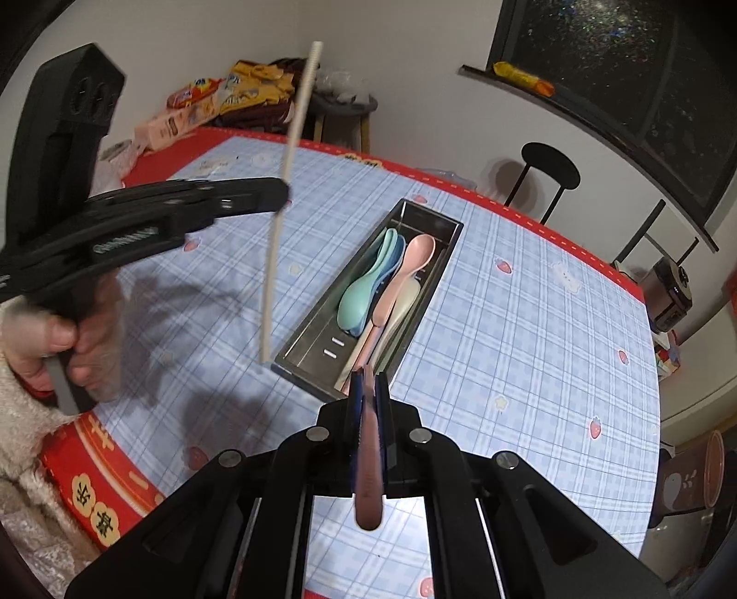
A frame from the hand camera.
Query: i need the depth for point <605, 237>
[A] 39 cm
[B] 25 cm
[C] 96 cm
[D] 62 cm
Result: [C] 96 cm
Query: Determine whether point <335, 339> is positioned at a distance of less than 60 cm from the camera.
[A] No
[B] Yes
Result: [B] Yes
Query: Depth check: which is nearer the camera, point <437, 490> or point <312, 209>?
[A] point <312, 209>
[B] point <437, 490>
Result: [B] point <437, 490>
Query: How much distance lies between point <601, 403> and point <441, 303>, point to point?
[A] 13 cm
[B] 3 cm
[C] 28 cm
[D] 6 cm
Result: [C] 28 cm
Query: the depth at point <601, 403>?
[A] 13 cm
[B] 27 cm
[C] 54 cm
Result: [B] 27 cm
